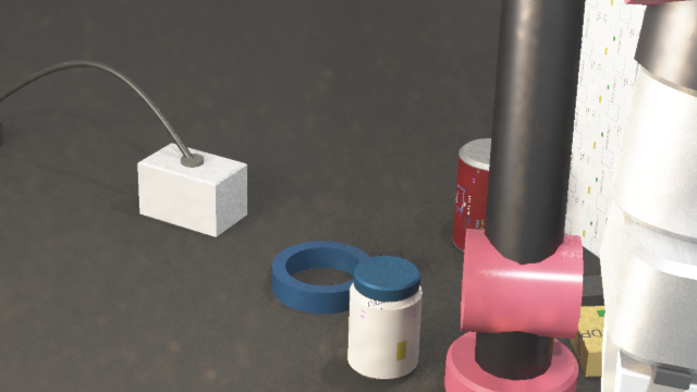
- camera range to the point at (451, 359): 3.8 feet
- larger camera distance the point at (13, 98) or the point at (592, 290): The point at (13, 98)
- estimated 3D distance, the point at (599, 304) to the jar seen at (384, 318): 0.8 feet
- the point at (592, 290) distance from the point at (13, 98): 2.7 feet
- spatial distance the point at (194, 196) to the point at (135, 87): 0.5 feet
